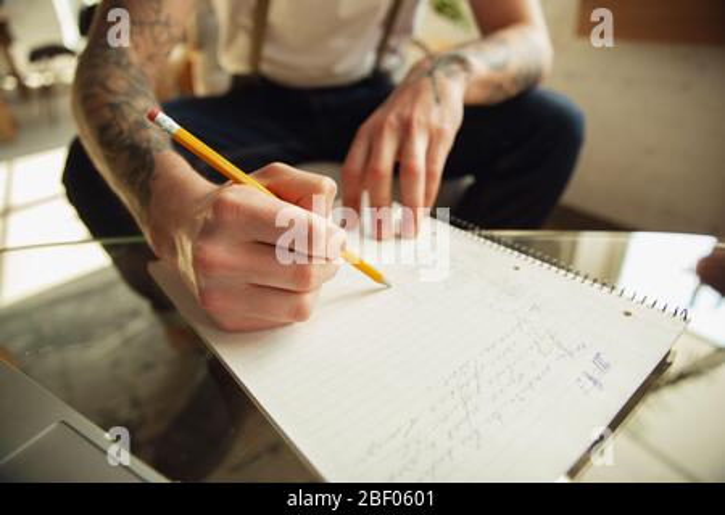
How far from the camera would you say the notebook spiral binding is?
A. 24 cm
B. 15 cm
C. 10 cm
D. 38 cm
Answer: D
How far from the camera would you say the spot at x=516, y=263 is?
A. 18 cm
B. 82 cm
C. 174 cm
D. 38 cm
Answer: D
How far from the camera would you say the dark trousers is?
A. 22 cm
B. 104 cm
C. 37 cm
D. 62 cm
Answer: D
How far from the camera would you say the spot at x=318, y=132 is?
A. 107 cm
B. 187 cm
C. 326 cm
D. 61 cm
Answer: D
